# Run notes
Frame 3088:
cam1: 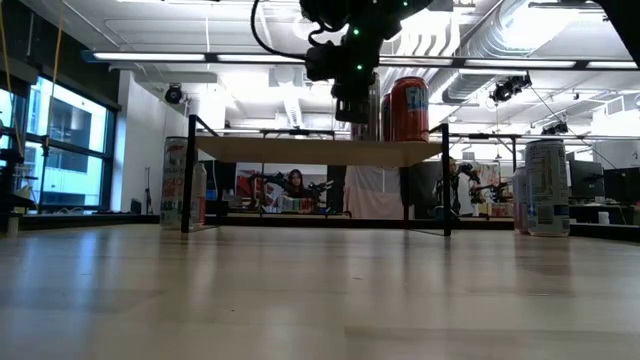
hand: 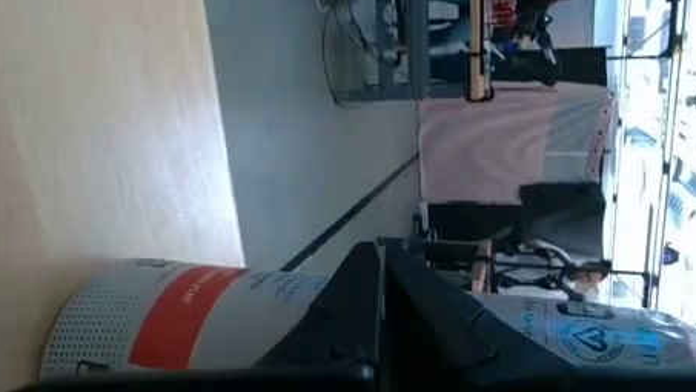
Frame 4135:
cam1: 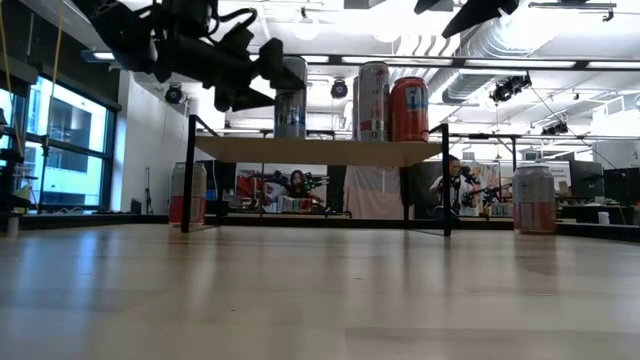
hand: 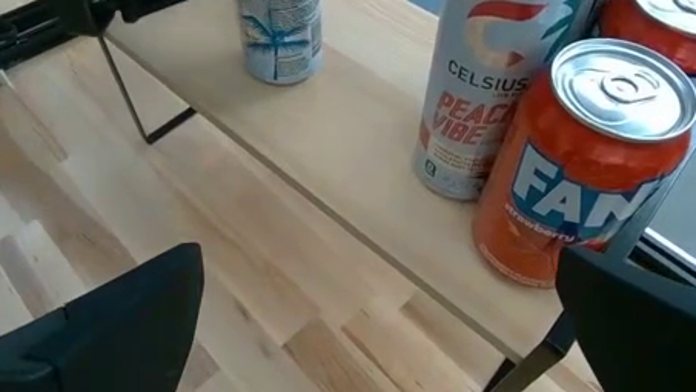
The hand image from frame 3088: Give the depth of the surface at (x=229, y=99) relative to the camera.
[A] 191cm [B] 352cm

[A]

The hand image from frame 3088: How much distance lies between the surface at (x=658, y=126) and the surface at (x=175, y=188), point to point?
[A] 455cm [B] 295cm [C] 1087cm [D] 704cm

[A]

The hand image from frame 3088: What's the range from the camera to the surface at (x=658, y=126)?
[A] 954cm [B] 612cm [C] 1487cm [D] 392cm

[D]

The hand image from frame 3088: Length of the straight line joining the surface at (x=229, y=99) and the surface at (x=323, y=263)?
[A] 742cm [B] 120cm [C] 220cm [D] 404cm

[B]

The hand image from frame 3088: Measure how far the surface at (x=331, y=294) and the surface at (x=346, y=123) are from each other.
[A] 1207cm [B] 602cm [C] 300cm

[C]

